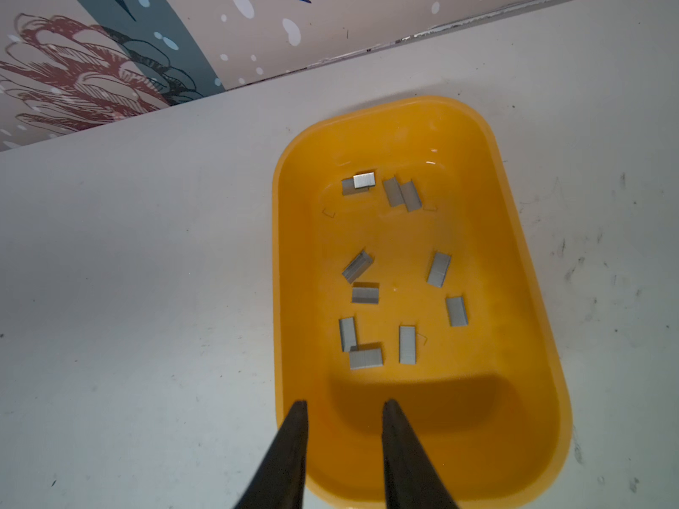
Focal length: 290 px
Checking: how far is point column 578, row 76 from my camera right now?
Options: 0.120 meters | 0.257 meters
0.257 meters
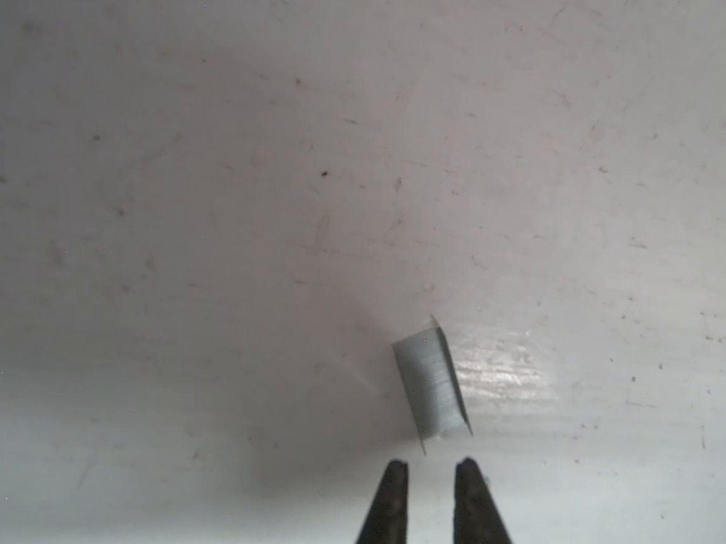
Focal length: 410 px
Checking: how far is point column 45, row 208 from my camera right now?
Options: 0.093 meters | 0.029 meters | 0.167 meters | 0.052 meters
0.093 meters
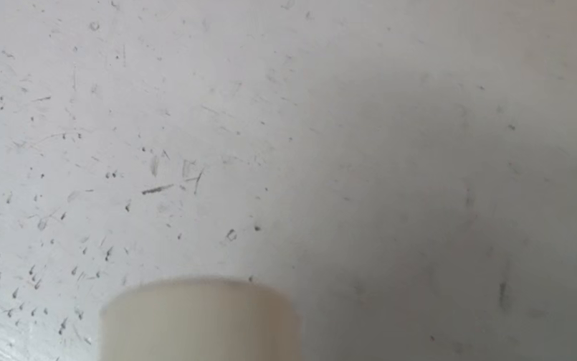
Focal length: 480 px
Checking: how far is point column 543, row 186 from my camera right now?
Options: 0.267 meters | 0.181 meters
0.181 meters
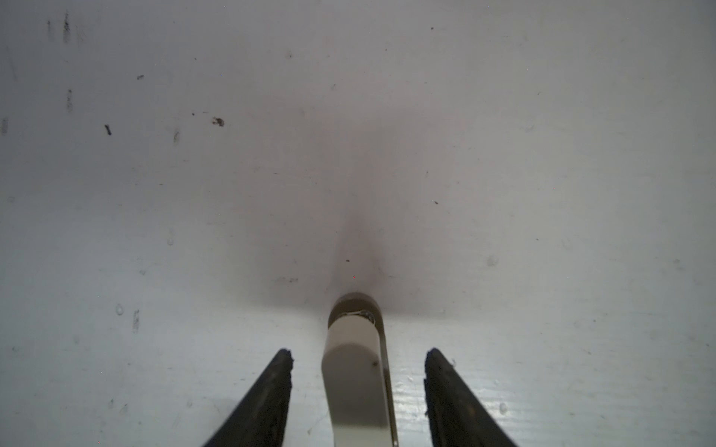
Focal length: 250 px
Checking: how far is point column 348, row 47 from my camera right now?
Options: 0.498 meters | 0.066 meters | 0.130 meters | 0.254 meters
0.130 meters
